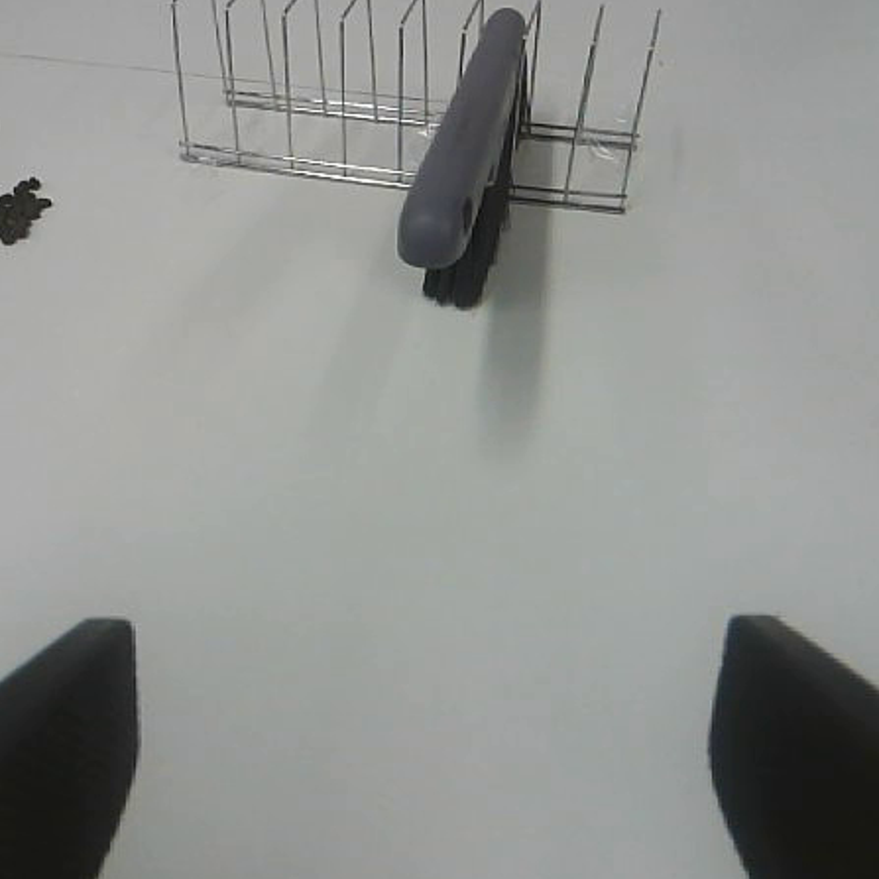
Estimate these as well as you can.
Input: tcp to the brush @ <465, 140> along the approach axis, how far
Output: 37.7 centimeters
Input: Would the gripper have to move left or right to meet the brush @ <465, 140>?
Output: Right
